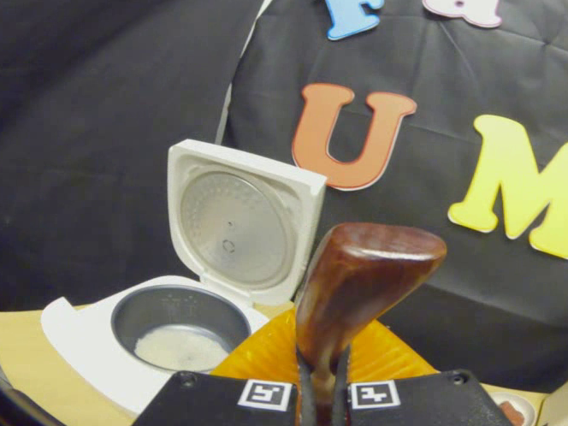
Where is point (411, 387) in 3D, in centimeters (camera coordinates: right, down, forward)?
(3.6, 6.3, 6.1)

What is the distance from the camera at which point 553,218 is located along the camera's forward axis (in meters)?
0.382

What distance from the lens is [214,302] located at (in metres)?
0.417

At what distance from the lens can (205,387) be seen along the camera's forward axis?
69mm

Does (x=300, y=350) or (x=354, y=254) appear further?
(x=300, y=350)

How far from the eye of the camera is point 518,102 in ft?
1.322

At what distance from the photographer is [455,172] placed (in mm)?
513

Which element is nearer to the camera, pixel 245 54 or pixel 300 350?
pixel 300 350

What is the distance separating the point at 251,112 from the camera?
715mm

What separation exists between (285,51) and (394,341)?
2.636 feet

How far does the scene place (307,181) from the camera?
287mm

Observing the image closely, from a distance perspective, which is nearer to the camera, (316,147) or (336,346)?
(336,346)

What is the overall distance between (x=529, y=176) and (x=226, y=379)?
26.44 inches

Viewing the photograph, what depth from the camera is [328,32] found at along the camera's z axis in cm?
59.5

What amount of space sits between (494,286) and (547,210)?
0.232 metres

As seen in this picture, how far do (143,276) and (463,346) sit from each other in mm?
1072

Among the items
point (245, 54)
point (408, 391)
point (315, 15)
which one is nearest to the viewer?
point (408, 391)

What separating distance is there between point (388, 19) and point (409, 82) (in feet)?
0.763

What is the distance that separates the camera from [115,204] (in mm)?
784

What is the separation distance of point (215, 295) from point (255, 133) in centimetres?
49.5

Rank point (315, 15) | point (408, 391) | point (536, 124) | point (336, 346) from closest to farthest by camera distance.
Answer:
point (408, 391)
point (336, 346)
point (536, 124)
point (315, 15)

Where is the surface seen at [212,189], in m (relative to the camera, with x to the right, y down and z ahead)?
(-0.094, -0.034, 0.351)

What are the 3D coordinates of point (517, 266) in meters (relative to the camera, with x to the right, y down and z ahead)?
(0.507, 0.146, 0.433)
